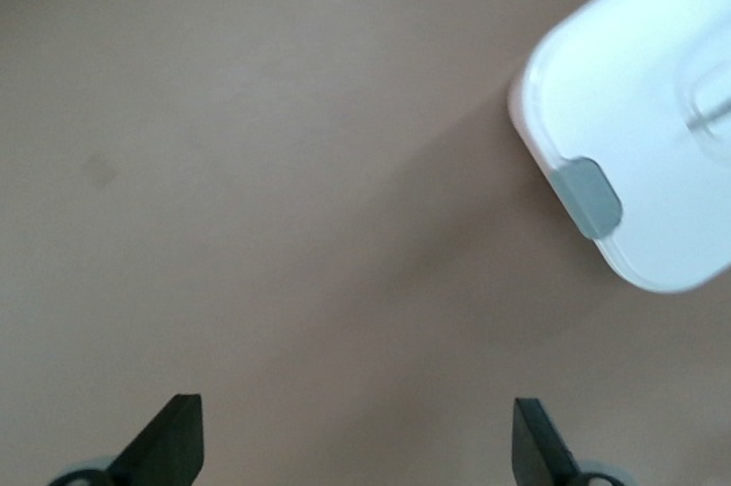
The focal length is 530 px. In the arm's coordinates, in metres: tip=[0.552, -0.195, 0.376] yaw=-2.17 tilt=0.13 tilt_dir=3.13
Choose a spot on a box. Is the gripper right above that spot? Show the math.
Box: at (694, 124)
Spot straight below the gripper: (356, 202)
Error right in the image ≈ 0.257 m
Error up in the image ≈ 0.076 m
Image right, in the arm's axes = (cos(yaw), sin(yaw)) = (cos(-2.17), sin(-2.17)) = (-0.564, -0.826)
Image up, in the arm's axes = (-sin(yaw), cos(yaw)) = (0.826, -0.564)
Move = error right × image right + error up × image up = 0.257 × (-0.564, -0.826) + 0.076 × (0.826, -0.564) = (-0.082, -0.255) m
New position = tip + move = (0.552, -0.195) + (-0.082, -0.255) = (0.470, -0.450) m
Length of the move = √((-0.082)² + (-0.255)²) = 0.268 m
Lined up (within 0.02 m)? 0.268 ≥ 0.02, so no
